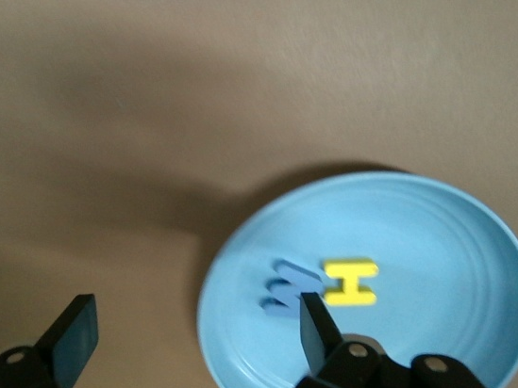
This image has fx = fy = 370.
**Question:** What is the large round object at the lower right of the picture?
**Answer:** It is a plate.

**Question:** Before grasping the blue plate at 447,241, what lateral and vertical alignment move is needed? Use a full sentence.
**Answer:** Lining the jaws up with the blue plate at 447,241 requires a translation of 0.147 m right and 0.008 m up.

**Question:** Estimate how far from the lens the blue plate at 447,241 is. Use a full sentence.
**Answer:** The camera is separated from the blue plate at 447,241 by 0.219 m.

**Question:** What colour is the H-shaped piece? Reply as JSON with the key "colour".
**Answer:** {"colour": "yellow"}

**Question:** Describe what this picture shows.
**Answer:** A light blue plate holding a yellow letter and a blue letter sits on a plain tan surface, with the black jaws of a gripper reaching in from the bottom edge.

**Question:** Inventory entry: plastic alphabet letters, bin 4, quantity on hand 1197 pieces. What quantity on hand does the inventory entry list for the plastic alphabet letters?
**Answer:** 1197 pieces

